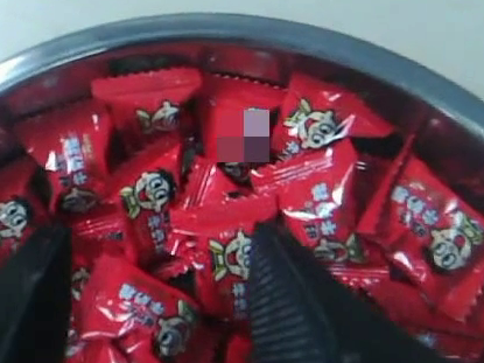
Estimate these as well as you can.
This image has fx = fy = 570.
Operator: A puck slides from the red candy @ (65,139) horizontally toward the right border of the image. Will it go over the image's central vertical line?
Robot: yes
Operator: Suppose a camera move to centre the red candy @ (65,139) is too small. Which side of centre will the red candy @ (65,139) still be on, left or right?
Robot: left
